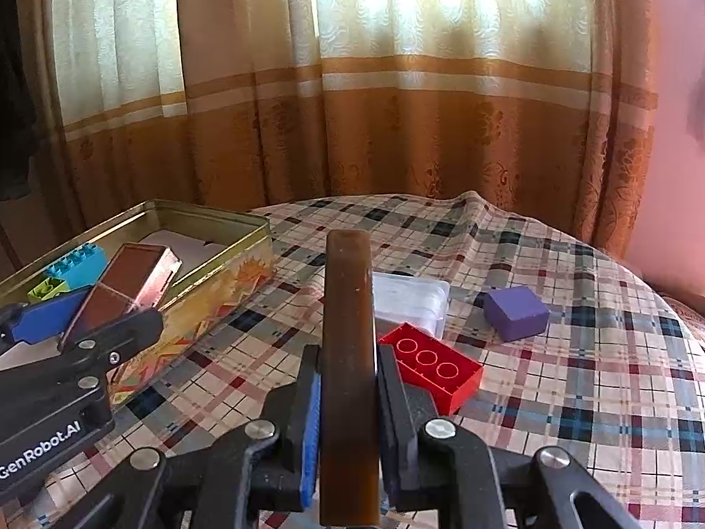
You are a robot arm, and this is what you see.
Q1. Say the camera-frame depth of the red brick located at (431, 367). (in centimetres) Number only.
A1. 20.9

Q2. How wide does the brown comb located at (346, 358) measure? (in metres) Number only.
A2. 0.016

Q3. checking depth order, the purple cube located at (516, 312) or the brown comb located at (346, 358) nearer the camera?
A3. brown comb

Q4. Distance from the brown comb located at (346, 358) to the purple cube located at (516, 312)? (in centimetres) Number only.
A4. 18.3

